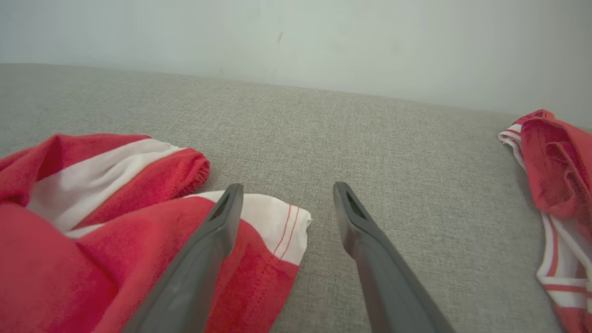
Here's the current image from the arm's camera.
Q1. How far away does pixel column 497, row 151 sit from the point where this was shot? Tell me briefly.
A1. It's 198 mm away.

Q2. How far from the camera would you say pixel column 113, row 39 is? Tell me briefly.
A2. 411 mm or so.

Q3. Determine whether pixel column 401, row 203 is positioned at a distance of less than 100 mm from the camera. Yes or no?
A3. no

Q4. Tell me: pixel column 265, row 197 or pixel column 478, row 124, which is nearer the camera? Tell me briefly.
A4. Going with pixel column 265, row 197.

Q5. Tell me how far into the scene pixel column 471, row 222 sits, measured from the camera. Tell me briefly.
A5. Around 151 mm.

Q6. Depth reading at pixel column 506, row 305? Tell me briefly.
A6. 120 mm or so.

